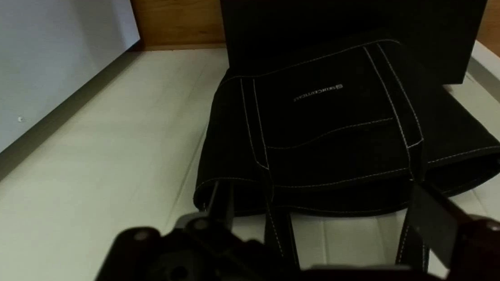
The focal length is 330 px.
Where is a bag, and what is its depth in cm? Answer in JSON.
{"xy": [338, 123], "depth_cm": 54.3}
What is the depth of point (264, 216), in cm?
53.6
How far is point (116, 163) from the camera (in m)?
0.702
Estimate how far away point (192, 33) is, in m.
1.216
